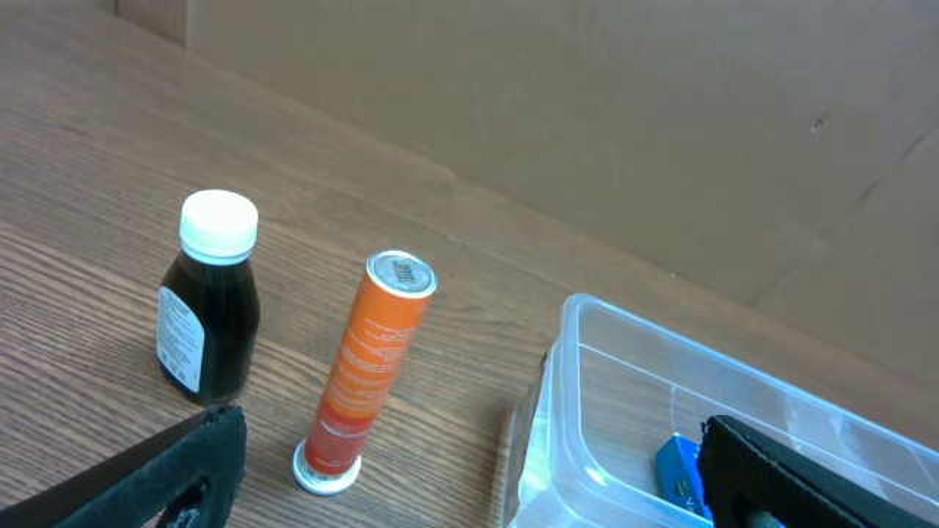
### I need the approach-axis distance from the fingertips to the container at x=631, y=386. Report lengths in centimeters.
The container at x=631, y=386: 16.4 cm.

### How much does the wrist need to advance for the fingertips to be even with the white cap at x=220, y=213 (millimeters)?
It's 123 mm.

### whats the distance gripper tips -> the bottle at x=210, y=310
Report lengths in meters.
Distance is 0.168 m.

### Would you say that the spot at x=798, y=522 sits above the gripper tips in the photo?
No.

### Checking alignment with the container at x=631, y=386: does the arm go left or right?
Right, I think.

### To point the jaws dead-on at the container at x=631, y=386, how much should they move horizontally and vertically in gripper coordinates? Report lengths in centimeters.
Go 10.1 cm to the right and 12.7 cm down.

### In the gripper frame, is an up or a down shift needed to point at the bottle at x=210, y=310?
For pointing at the bottle at x=210, y=310, the required vertical shift in gripper coordinates is down.

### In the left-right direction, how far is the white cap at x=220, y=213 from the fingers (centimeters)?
My estimate is 10.8 cm to the left.

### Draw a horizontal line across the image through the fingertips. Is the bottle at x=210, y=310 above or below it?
The bottle at x=210, y=310 appears above the fingertips in the image.

